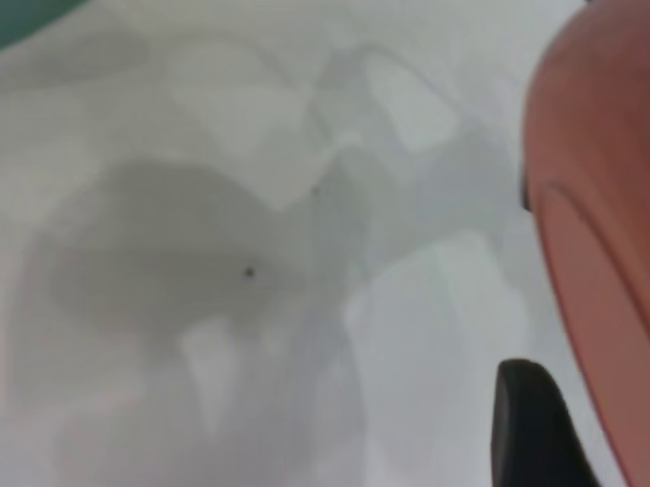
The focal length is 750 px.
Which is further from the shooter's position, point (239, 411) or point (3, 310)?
point (239, 411)

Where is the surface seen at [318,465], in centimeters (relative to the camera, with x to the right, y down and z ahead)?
(-0.2, 6.0, 20.4)

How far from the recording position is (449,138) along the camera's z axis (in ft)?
0.831

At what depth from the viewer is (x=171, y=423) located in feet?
0.589

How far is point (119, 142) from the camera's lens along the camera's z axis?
0.181 m

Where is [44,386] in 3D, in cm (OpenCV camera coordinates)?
(-6.0, 3.0, 16.4)

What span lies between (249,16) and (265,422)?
0.109 m

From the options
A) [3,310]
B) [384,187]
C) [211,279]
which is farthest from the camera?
[384,187]

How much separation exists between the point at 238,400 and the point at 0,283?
6.3 centimetres

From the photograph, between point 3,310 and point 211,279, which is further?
point 211,279

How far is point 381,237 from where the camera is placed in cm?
22.7

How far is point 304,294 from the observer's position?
0.207m

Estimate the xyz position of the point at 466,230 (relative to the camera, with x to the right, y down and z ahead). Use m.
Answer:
(0.048, -0.004, 0.252)

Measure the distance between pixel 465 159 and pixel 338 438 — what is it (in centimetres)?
10.5

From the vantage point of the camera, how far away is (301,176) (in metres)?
0.211

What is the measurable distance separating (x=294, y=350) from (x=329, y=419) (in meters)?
0.023

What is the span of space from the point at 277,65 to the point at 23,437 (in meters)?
0.114

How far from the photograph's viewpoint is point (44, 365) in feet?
0.540

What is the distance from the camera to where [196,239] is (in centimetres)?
18.9

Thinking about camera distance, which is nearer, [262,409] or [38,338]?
[38,338]

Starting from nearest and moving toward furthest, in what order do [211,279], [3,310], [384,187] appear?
[3,310] < [211,279] < [384,187]

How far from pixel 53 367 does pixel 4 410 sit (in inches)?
0.50

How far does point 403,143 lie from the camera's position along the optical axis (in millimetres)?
239
